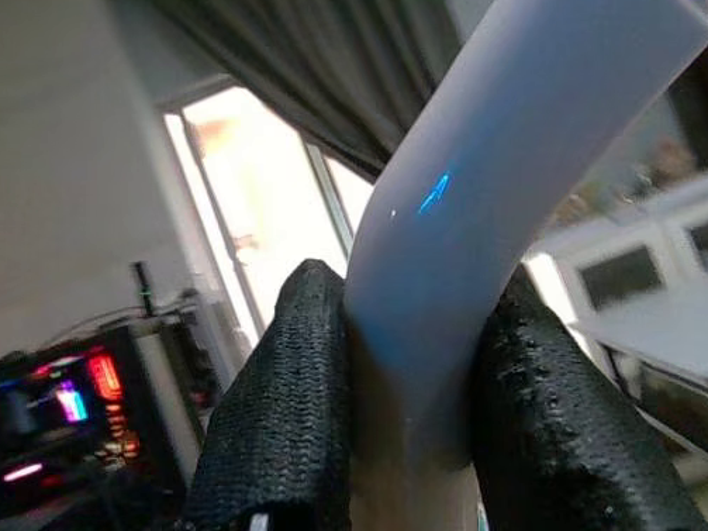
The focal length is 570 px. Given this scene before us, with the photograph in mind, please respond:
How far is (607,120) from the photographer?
0.070 m

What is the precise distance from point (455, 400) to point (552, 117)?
0.038m

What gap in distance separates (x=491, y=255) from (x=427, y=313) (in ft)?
0.035

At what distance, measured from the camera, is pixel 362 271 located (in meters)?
0.076

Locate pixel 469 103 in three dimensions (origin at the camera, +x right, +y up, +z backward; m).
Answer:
(0.014, 0.020, -0.070)

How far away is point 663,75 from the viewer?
70 millimetres

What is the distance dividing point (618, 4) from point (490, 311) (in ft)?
0.129

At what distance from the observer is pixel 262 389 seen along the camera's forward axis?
62 millimetres

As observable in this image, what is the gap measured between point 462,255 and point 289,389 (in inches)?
1.04

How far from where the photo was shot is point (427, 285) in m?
0.071

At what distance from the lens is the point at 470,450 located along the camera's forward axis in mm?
81

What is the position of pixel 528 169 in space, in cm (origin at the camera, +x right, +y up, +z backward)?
(2.1, 1.2, -7.0)

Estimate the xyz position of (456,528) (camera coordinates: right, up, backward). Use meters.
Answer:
(0.016, -0.040, -0.090)

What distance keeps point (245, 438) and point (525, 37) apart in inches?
2.16

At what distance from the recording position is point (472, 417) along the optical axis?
3.06 inches

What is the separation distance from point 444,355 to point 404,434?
13 mm

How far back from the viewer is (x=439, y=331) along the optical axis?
0.072 metres

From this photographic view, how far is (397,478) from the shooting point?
3.19 inches
